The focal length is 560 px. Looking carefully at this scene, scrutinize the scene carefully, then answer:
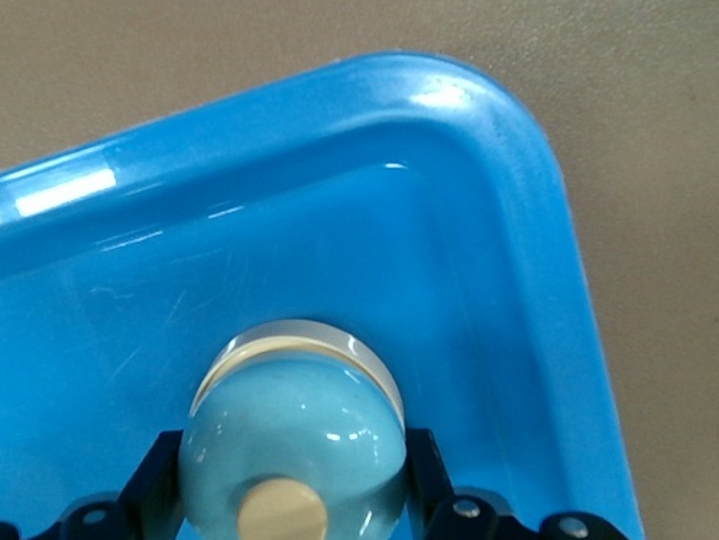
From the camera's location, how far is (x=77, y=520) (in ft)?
0.360

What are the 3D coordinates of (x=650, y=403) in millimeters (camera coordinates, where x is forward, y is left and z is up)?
(165, -83, -38)

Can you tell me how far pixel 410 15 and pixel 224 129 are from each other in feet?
0.205

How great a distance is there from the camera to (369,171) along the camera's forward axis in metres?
0.147

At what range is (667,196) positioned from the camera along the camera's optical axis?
152 mm

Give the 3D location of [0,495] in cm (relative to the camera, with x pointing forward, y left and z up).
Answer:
(16.9, 11.1, -7.0)

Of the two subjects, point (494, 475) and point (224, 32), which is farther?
point (494, 475)

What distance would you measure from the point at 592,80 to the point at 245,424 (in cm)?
12.2

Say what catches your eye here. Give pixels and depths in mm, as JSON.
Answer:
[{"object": "pale blue bell", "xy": [294, 472], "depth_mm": 128}]

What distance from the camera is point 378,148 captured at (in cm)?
13.5

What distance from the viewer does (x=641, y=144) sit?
0.149 m

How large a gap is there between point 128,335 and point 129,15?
0.087 m

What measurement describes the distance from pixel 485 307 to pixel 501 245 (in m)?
0.027

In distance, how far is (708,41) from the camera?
144 millimetres

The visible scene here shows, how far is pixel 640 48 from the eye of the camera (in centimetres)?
14.4

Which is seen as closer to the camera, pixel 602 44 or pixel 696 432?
pixel 602 44

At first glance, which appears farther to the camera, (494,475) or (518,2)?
(494,475)

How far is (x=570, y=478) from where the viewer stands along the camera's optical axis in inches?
5.31
